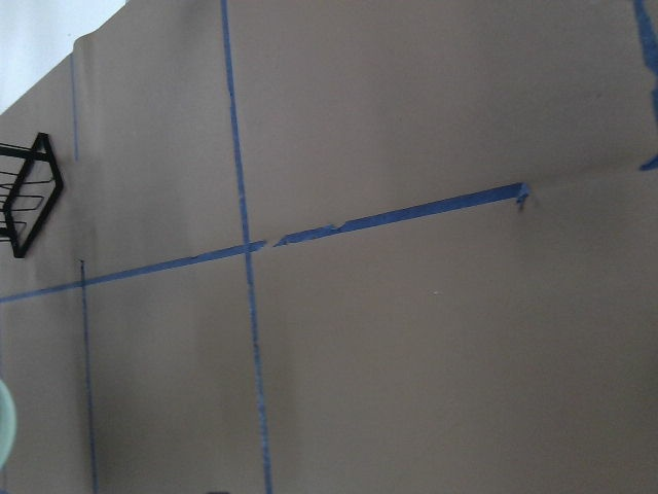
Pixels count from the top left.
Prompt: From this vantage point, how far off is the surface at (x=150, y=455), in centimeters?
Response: About 65.2 cm from the camera.

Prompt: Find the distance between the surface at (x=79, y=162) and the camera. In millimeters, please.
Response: Somewhere near 798 mm.

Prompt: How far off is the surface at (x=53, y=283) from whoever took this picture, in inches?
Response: I'd estimate 33.6 in.

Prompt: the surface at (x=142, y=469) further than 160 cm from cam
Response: no

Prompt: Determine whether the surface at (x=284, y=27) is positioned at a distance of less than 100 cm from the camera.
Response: yes

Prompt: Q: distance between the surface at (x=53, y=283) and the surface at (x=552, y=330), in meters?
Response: approx 0.834 m

